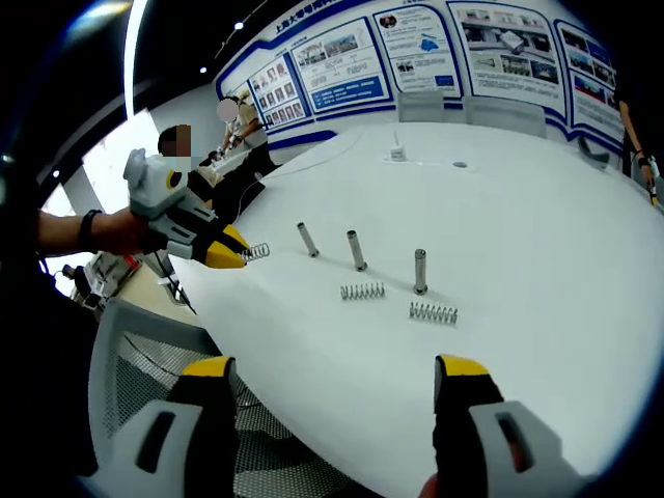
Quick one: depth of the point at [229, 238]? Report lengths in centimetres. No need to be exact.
24cm

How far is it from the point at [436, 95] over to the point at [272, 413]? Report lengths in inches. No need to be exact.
87in

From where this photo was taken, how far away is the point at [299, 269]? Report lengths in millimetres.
326mm

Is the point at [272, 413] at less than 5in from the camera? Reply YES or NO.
NO

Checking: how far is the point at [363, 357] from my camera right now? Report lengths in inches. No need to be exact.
8in

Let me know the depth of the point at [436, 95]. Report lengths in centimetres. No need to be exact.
139cm

